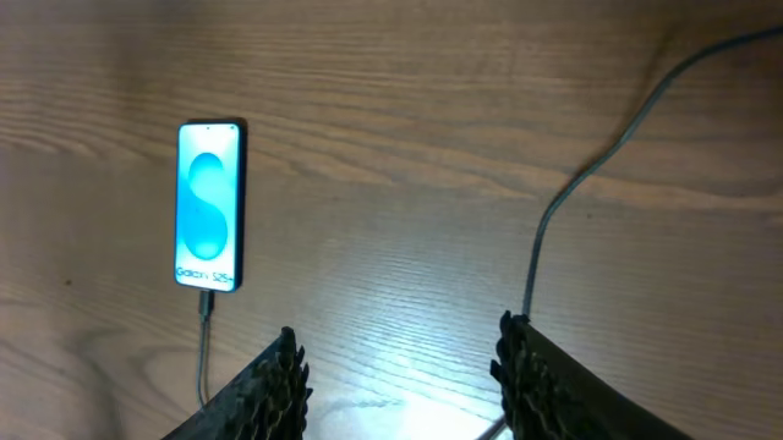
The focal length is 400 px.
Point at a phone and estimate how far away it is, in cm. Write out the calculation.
Location: (213, 139)
Opposite edges: (208, 288), (212, 120)
Span in pixels = √((212 − 208)² + (288 − 120)²) = 168 px
Physical span ≈ 16.0 cm
Depth = focal length × physical span ÷ span in pixels = 400 × 16.0 ÷ 168 = 38.1 cm
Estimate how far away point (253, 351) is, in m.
0.373
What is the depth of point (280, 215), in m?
0.359
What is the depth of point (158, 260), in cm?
40.6
